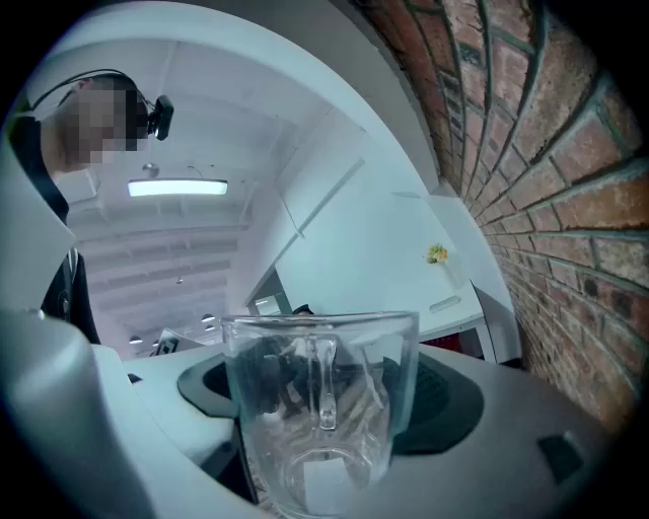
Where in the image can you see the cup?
[319, 404]

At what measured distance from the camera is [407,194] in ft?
3.329

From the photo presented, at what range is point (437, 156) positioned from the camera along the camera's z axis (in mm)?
575

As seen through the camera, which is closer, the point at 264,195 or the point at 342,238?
the point at 342,238

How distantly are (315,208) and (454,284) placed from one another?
1.542m

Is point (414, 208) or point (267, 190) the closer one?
point (414, 208)

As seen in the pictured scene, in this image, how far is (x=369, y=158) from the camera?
3.695ft

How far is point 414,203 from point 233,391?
53.91 inches

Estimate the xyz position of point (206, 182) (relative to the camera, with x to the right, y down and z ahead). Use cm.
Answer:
(-140.6, -91.7, 142.2)

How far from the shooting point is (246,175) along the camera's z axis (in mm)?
2109

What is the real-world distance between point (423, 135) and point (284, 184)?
2.066 m

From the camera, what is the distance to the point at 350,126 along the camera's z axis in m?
1.248

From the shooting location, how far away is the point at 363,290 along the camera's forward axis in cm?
152.1

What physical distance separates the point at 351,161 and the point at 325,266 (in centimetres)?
118.0

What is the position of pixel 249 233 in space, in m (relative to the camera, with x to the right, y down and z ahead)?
(-1.671, -0.596, 3.152)

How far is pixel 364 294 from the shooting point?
1.517 metres

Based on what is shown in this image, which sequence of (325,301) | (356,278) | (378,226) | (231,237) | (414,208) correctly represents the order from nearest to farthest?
(414,208) < (378,226) < (356,278) < (325,301) < (231,237)

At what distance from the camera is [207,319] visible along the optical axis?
483.8 centimetres
